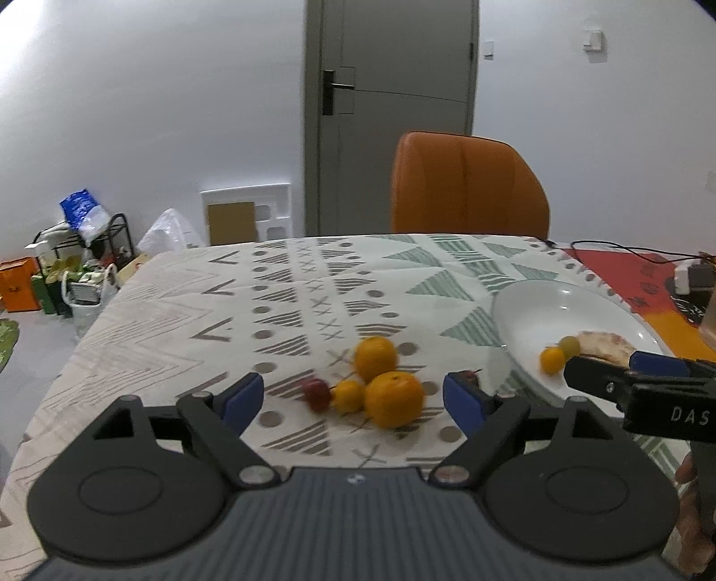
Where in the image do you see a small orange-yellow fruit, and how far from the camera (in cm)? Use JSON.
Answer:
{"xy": [552, 359], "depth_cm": 25.6}

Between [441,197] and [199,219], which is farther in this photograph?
[199,219]

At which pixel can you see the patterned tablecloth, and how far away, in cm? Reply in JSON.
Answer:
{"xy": [188, 313], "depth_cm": 33.1}

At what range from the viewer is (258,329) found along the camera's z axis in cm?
31.0

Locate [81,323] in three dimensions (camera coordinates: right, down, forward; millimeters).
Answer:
(-1351, 125, 1228)

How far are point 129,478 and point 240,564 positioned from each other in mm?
32

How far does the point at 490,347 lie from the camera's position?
0.299 m

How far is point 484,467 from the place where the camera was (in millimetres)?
62

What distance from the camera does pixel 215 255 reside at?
0.454 meters

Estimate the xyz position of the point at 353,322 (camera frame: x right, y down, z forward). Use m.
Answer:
(-0.002, 0.023, 0.322)

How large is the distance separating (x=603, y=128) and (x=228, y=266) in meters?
1.169

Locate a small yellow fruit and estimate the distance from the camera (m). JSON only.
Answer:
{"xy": [348, 395], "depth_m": 0.231}

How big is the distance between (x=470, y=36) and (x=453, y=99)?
406 mm

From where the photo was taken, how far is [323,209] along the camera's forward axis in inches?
66.43

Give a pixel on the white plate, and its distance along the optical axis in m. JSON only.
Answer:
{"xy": [528, 308], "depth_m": 0.323}

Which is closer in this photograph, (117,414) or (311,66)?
(117,414)

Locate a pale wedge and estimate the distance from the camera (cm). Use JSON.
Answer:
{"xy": [602, 344], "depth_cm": 27.3}

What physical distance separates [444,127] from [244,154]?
104.1 cm

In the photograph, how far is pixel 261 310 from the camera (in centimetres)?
34.0

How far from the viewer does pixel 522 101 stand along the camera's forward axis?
113.3 cm

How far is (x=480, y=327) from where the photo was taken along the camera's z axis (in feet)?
1.063

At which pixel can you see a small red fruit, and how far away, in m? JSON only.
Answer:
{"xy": [315, 393], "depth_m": 0.232}

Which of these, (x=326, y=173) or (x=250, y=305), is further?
(x=326, y=173)
